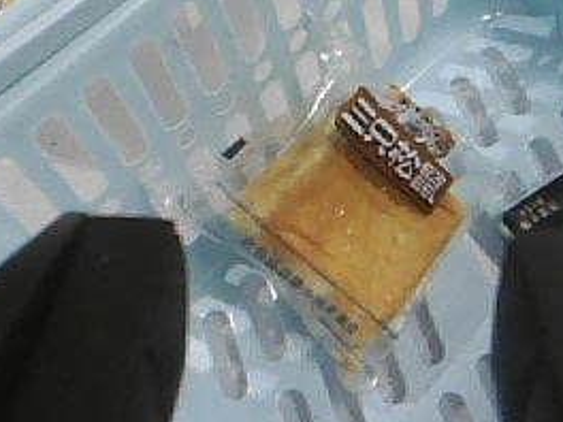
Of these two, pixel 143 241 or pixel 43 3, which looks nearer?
pixel 143 241

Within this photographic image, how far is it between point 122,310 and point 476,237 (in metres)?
0.361

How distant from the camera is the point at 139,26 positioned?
0.327m

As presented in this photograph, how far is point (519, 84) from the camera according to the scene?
18.66 inches

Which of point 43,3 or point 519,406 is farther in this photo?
point 43,3

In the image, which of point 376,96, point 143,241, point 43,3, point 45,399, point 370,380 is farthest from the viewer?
point 370,380

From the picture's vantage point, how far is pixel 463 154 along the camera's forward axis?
46.6 cm

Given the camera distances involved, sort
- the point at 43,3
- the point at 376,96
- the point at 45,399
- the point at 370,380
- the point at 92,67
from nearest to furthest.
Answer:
the point at 45,399 < the point at 43,3 < the point at 92,67 < the point at 376,96 < the point at 370,380

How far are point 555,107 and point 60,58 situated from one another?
0.243 m

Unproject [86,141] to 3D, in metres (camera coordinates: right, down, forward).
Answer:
(-0.064, -0.023, 0.348)

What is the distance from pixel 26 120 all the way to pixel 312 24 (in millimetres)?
127

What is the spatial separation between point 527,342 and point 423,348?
34.1cm

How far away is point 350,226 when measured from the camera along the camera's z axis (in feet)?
1.333

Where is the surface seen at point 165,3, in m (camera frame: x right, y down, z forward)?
(-0.037, -0.065, 0.328)

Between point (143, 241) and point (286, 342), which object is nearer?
point (143, 241)

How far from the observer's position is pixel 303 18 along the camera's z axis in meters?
0.393

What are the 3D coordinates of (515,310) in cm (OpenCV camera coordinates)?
(2.4, 1.0, 10.8)

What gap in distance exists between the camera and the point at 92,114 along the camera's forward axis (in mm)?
341

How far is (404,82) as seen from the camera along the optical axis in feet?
1.573

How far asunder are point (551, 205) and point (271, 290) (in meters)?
0.124

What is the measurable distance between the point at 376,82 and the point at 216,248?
0.335 ft

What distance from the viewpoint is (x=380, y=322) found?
0.408 meters

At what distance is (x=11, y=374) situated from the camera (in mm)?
93
